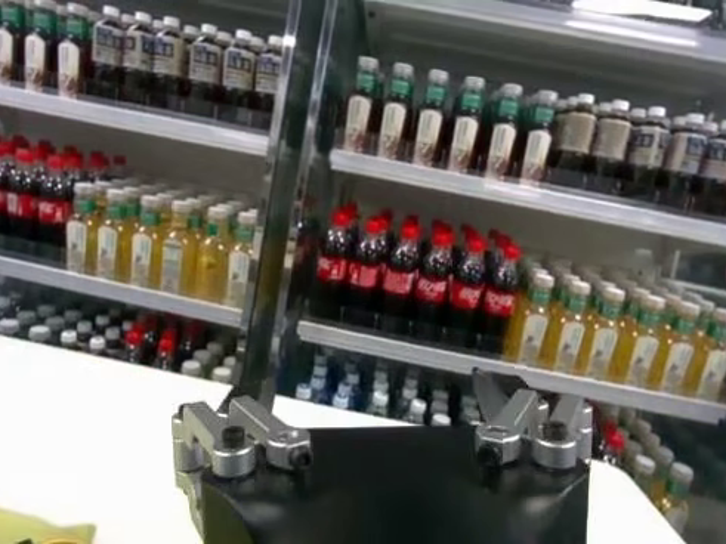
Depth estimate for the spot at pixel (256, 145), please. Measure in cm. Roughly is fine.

Around 99 cm.

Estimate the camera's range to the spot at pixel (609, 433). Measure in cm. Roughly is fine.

Around 102 cm.

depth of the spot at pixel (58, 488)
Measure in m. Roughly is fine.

Around 0.33 m.

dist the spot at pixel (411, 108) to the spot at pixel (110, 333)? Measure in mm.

Around 853 mm.

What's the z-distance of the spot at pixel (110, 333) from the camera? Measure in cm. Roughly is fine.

Around 114 cm.

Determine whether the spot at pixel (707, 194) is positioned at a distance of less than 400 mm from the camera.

No.

